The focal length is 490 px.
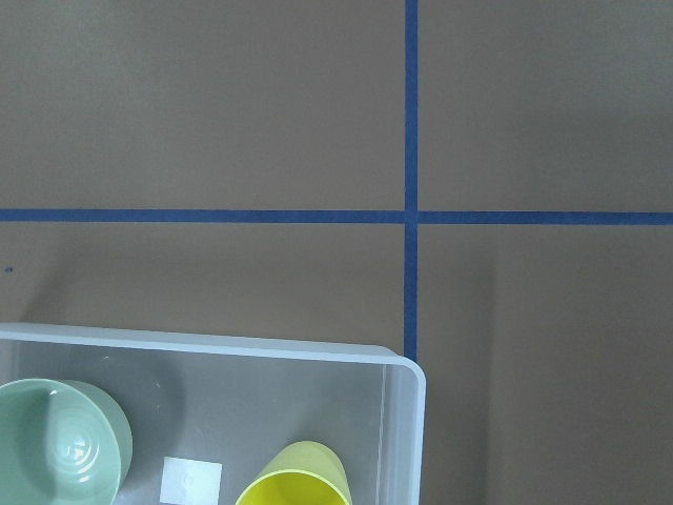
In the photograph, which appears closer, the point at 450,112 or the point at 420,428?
the point at 420,428

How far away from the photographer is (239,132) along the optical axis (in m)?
0.384

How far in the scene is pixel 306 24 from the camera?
385 mm

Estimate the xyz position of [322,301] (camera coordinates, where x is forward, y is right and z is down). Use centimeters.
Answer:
(37.6, -1.1, 3.5)

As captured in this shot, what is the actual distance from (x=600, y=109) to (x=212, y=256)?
31.9 centimetres

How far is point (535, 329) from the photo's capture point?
0.369 metres

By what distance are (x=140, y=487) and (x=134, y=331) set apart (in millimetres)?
123

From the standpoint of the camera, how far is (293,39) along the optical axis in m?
0.384

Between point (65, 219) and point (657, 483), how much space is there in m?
0.495

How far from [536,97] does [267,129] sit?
0.686ft

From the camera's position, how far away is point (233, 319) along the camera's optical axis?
1.244 feet

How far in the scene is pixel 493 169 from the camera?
1.230ft

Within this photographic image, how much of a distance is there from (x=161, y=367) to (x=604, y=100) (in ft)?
1.303

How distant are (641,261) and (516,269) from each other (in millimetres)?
94

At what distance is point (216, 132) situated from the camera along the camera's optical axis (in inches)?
15.13

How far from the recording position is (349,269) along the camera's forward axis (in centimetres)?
37.6

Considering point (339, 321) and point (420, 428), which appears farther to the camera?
point (339, 321)

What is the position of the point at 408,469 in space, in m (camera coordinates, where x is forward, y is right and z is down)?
(0.285, 0.042, 0.125)

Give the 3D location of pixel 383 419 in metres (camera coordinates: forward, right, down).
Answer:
(0.369, 0.035, 0.123)

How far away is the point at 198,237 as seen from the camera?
0.382 meters

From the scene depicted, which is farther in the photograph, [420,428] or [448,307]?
[448,307]
